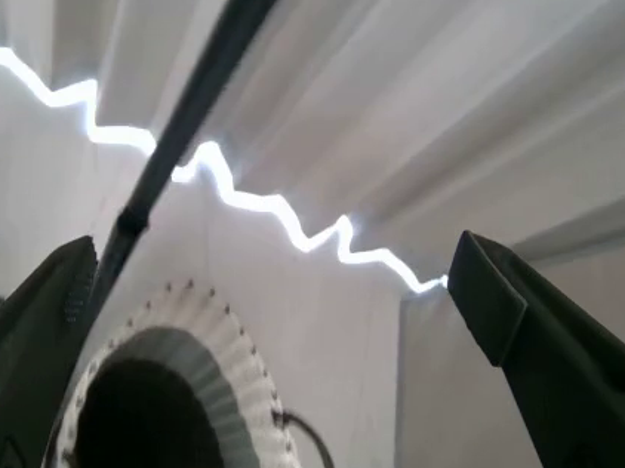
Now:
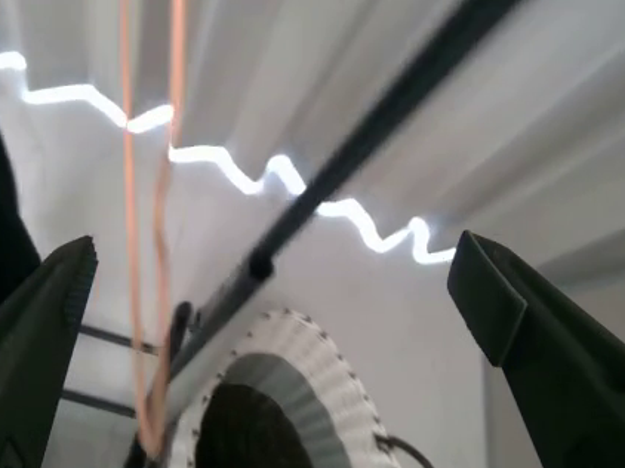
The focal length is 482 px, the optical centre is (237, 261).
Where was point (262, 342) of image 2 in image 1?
[165, 316]
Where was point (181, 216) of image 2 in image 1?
[102, 192]
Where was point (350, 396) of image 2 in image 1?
[251, 372]
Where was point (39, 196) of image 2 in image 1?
out of view
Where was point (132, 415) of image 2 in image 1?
hidden
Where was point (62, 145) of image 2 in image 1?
out of view
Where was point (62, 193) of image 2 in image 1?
out of view
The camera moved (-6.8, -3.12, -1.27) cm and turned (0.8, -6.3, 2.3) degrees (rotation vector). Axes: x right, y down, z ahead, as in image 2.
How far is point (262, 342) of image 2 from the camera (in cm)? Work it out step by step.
Match in image 1: (165, 316)
Lens distortion: small
Corrected for the turn = (165, 316) rotated by (-0.8, 6.3, -2.3) degrees = (221, 324)
Disparity in x = 221 − 262 = -41 px
Pixels from centre = 221 − 237 = -16 px
Depth = (focal length × move right − pixels from centre × move ahead) ÷ disparity = (482 × (-6.8) − (-16) × (-1.27)) ÷ (-41) = (-3277.6 − 20.32) ÷ (-41) = -3297.92 ÷ (-41) = 80.4 cm
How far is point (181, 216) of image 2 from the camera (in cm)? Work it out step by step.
Match in image 1: (102, 192)
Lens distortion: small
Corrected for the turn = (102, 192) rotated by (-0.8, 6.3, -2.3) degrees = (155, 205)
Disparity in x = 155 − 181 = -26 px
Pixels from centre = 155 − 237 = -82 px
Depth = (focal length × move right − pixels from centre × move ahead) ÷ disparity = (482 × (-6.8) − (-82) × (-1.27)) ÷ (-26) = (-3277.6 − 104.14) ÷ (-26) = -3381.74 ÷ (-26) = 130.1 cm
